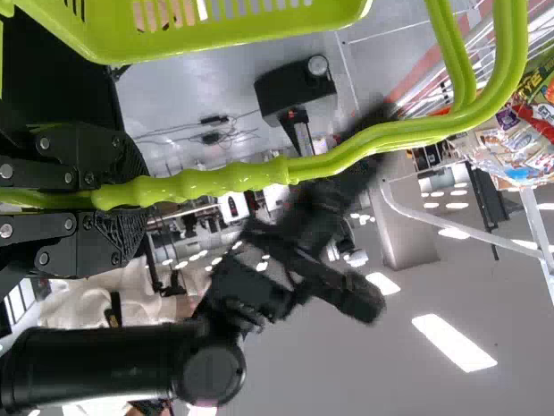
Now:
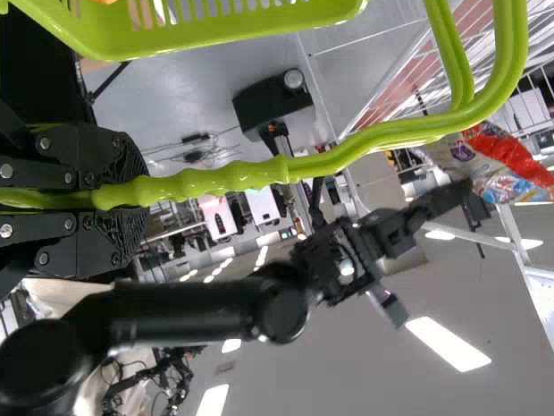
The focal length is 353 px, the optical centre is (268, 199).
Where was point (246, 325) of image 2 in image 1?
moved
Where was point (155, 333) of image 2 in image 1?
moved
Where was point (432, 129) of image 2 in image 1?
moved
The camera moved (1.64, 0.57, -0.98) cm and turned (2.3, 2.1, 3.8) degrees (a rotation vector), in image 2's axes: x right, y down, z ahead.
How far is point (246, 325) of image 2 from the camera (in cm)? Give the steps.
Match in image 1: it moved, so can't triangulate
Depth by eye ≈ 41.7 cm
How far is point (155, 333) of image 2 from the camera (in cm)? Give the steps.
Match in image 1: it moved, so can't triangulate
Depth by eye ≈ 39.7 cm
